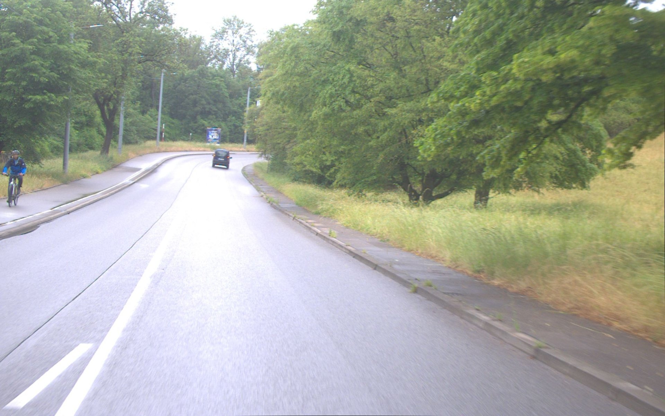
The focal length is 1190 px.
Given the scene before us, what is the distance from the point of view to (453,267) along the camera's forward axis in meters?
20.5

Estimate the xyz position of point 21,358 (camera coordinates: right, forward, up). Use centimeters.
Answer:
(-260, 1000, -130)

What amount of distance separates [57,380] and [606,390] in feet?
13.6

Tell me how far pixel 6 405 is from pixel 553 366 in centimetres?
455

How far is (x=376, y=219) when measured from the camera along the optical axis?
33.1 metres

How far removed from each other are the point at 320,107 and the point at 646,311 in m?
37.1

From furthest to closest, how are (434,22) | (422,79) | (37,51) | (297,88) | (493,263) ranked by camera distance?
(37,51) → (297,88) → (422,79) → (434,22) → (493,263)

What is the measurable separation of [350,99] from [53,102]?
64.0 ft

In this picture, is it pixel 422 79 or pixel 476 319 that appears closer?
pixel 476 319

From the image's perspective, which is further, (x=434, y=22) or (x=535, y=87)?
(x=434, y=22)

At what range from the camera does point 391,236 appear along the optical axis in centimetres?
2931

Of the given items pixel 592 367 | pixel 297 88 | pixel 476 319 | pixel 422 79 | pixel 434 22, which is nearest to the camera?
pixel 592 367

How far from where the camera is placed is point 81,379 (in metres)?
9.13

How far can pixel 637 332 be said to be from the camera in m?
11.9

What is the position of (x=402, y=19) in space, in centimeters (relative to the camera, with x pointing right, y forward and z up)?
(284, 4625, 711)

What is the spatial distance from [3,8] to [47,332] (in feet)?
173

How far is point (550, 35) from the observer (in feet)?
52.5

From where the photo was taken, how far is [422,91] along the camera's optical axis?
46.3m

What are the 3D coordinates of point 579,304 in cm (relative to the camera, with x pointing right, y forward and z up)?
(292, 1388, -117)

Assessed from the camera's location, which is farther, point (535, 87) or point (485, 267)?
point (485, 267)

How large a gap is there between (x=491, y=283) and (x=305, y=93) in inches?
1363

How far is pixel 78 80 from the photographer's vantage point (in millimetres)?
60529

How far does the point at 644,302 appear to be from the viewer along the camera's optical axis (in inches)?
451
